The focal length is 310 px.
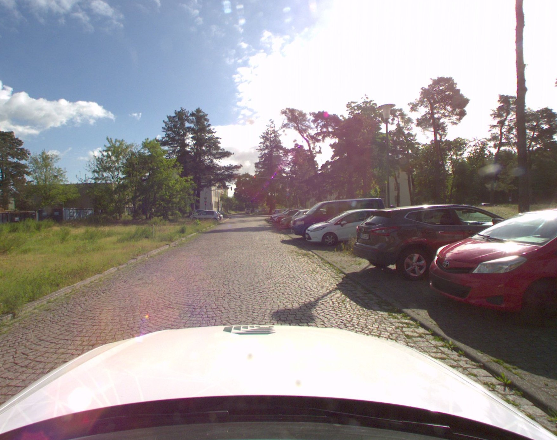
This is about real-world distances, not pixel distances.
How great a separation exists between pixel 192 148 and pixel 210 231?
3676 centimetres

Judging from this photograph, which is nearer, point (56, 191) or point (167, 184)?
point (167, 184)

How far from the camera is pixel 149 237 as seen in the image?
584 inches

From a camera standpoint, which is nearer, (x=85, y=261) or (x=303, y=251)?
(x=85, y=261)

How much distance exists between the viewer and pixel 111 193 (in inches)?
1300

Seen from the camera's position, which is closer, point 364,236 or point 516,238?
point 516,238

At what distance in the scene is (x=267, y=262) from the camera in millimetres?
8878

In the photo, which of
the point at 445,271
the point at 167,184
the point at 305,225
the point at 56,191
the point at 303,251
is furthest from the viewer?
the point at 56,191

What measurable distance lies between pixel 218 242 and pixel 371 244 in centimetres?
865

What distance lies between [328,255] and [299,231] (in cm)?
529

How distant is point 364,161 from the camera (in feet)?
125

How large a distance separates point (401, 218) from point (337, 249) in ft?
16.2

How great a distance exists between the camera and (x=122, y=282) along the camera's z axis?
22.0 ft

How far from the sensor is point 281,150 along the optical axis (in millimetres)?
79076

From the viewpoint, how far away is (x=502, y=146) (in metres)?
62.3

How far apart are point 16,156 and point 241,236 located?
6621 cm

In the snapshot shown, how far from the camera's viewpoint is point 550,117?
2241 inches

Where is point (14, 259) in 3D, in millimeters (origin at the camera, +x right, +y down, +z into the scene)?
(-8731, 1287, 9288)

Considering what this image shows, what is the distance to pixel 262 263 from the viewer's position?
8.81 metres

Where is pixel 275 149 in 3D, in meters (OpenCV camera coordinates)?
(-1.33, -18.00, 78.78)

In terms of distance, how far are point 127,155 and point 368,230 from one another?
1353 inches

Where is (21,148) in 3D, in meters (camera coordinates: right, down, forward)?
(-55.54, -15.20, 60.15)

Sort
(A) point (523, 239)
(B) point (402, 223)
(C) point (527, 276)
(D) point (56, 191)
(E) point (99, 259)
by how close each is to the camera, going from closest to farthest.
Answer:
(C) point (527, 276) → (A) point (523, 239) → (B) point (402, 223) → (E) point (99, 259) → (D) point (56, 191)
